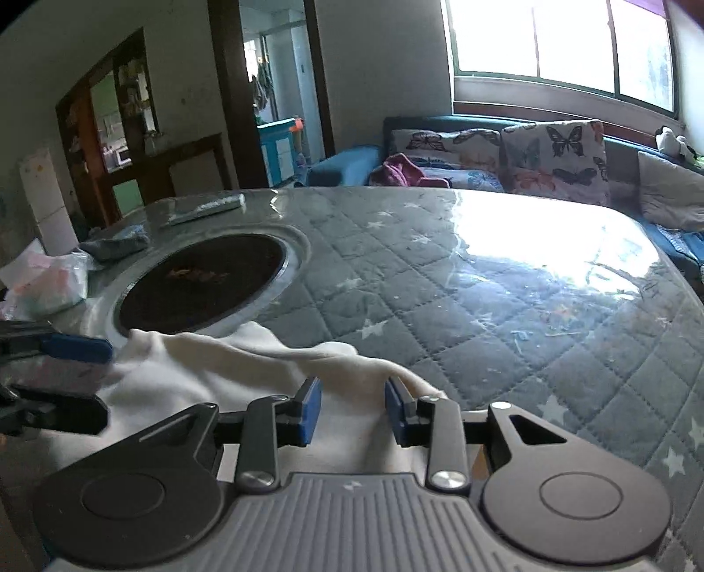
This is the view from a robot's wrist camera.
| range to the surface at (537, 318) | 0.24 meters |
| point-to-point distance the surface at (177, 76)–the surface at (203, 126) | 0.57 meters |
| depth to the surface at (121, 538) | 0.03 meters |
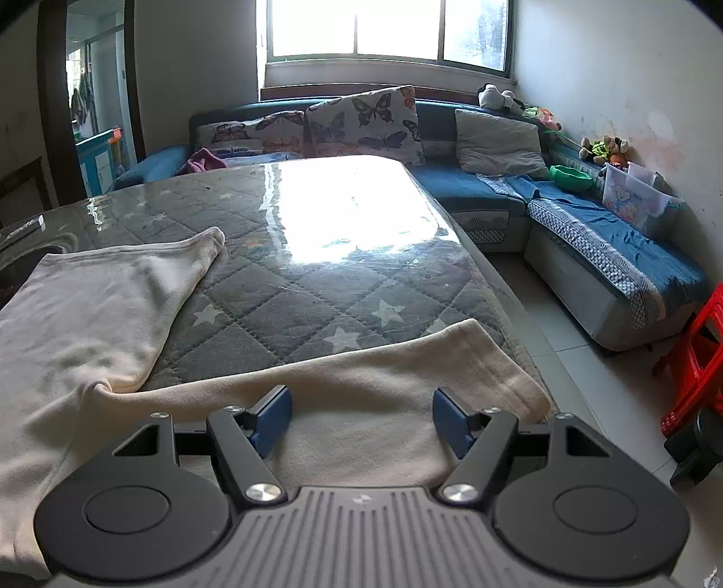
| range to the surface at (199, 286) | 0.25 meters |
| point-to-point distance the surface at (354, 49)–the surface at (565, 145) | 1.74 meters |
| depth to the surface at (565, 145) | 1.71 meters |
